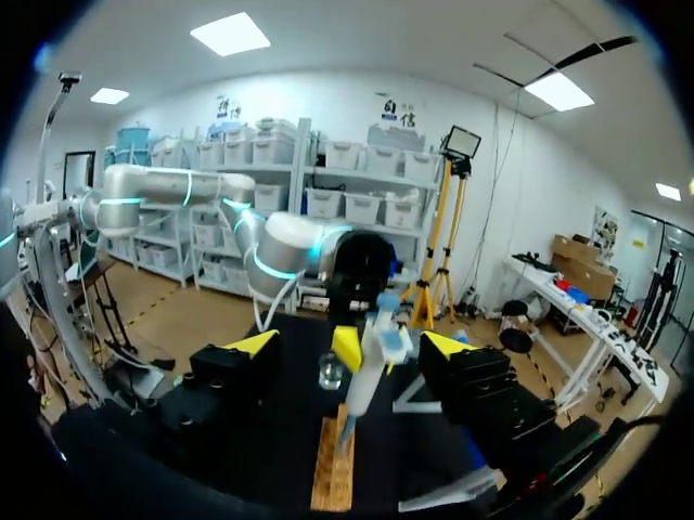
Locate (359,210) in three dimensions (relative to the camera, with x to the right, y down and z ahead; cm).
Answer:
(6.0, -32.8, 176.1)

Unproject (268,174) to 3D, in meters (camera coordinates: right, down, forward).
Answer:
(-0.877, -0.821, 2.206)

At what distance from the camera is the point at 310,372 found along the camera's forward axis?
0.583 metres

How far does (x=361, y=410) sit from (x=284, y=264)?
0.885 ft

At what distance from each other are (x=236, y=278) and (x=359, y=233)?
86.24 inches

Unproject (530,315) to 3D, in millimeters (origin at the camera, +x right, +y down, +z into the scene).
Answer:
(2138, 753, 2037)

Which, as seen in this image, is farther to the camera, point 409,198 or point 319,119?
point 319,119

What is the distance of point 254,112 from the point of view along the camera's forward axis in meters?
2.091

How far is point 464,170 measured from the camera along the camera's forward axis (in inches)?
66.79

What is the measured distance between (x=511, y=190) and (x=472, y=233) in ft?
2.511

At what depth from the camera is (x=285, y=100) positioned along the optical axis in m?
2.049

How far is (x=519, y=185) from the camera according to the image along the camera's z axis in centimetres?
213.6

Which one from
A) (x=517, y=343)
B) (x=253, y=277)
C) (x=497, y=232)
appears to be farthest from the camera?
(x=497, y=232)

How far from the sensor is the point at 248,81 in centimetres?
197.4

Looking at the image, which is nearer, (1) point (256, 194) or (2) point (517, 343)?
(2) point (517, 343)

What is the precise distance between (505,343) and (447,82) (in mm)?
2623

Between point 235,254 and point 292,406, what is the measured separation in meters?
1.883

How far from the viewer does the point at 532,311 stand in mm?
2011

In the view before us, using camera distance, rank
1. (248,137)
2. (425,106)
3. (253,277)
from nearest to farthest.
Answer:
(253,277), (248,137), (425,106)

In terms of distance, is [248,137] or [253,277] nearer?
[253,277]

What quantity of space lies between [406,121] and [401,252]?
141.4cm

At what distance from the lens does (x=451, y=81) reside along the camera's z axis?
5.868 feet

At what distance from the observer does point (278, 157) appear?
1.810m
